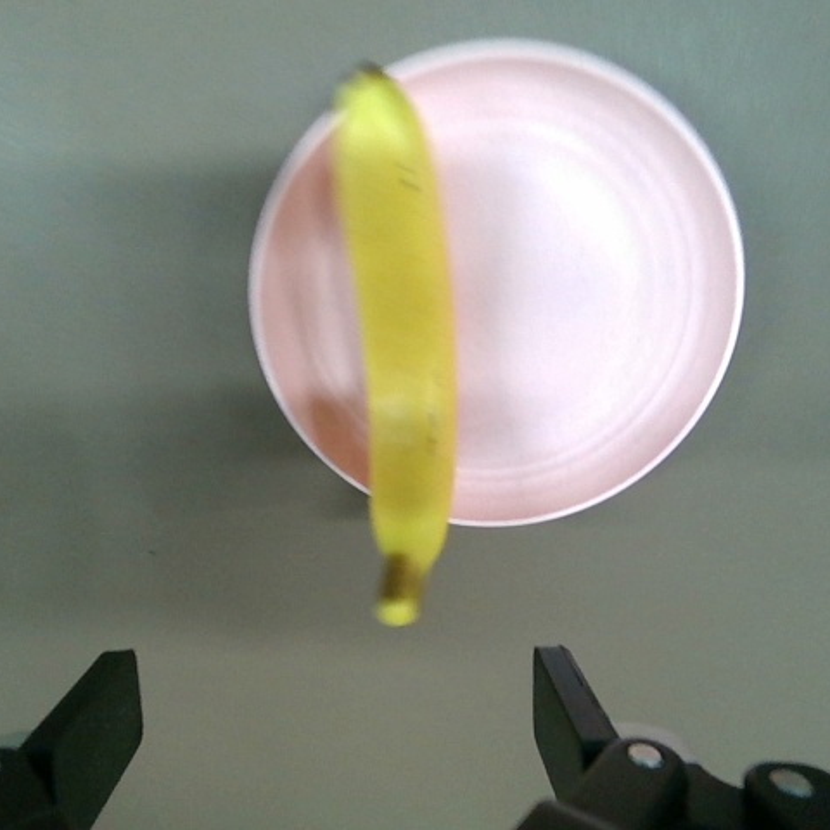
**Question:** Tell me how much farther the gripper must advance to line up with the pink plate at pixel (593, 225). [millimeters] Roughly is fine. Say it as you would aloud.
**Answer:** One hundred twenty-one millimetres.

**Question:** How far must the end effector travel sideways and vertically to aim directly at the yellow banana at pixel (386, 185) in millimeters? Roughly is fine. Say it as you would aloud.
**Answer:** Right by fourteen millimetres / up by one hundred thirty-seven millimetres.

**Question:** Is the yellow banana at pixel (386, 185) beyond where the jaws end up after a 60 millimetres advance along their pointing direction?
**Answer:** Yes.

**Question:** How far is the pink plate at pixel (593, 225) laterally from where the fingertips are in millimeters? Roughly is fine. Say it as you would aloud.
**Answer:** Right by ninety-eight millimetres.

